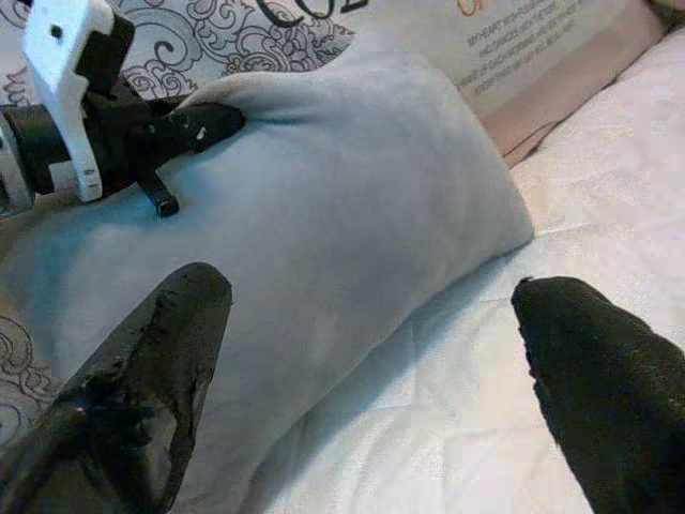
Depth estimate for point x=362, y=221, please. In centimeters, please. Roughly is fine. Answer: 30 centimeters
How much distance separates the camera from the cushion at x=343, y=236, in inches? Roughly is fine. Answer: 12 inches
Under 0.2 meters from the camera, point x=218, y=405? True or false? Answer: false
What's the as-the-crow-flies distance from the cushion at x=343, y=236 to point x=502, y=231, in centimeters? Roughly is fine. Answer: 17 centimeters
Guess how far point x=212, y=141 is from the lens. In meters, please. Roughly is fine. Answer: 0.29 meters
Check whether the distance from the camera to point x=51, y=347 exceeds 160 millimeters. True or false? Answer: true
